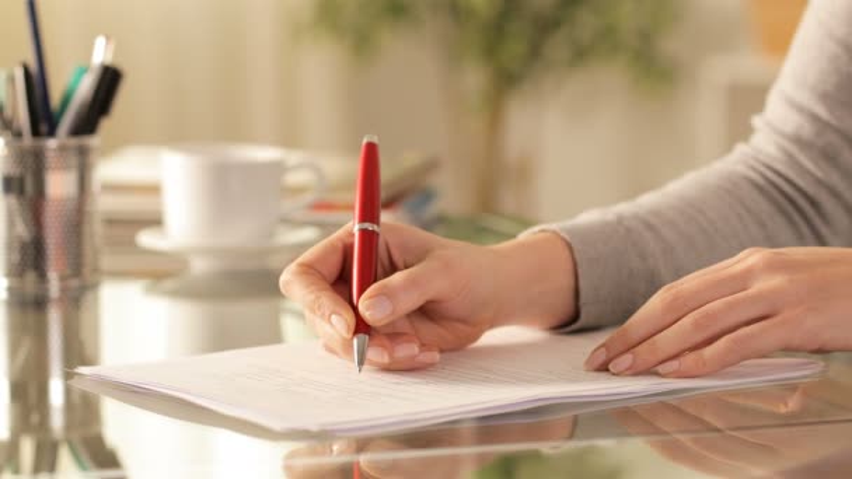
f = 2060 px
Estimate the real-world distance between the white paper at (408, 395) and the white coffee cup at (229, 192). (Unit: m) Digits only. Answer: 0.471
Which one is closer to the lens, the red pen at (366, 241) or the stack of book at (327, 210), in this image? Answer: red pen
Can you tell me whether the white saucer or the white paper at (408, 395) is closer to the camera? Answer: white paper
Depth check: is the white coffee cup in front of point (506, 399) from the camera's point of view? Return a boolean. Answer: false
